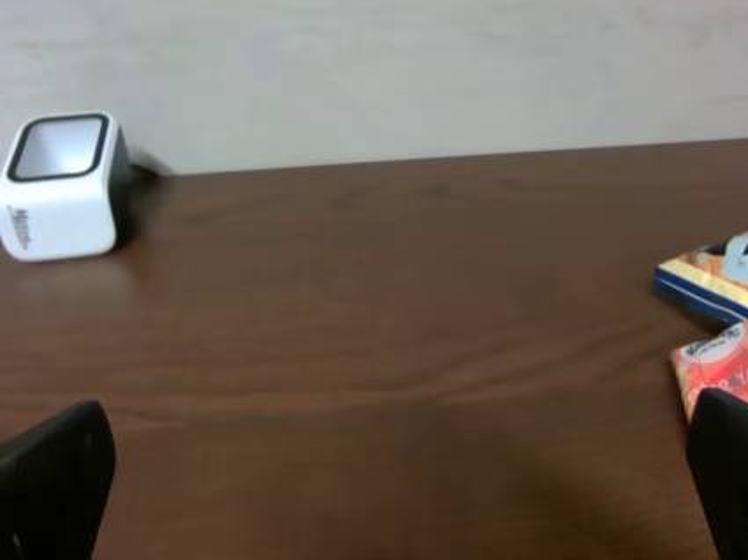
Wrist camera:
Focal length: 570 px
<question>how far ahead along the gripper direction is the snack bag @ (736, 363)
[A] 82.0 cm
[B] 17.5 cm
[C] 8.1 cm
[D] 37.9 cm</question>
<answer>B</answer>
<question>Where does the snack bag @ (736, 363) sit, left or right, with respect to the gripper?
[A] left
[B] right</question>
<answer>B</answer>
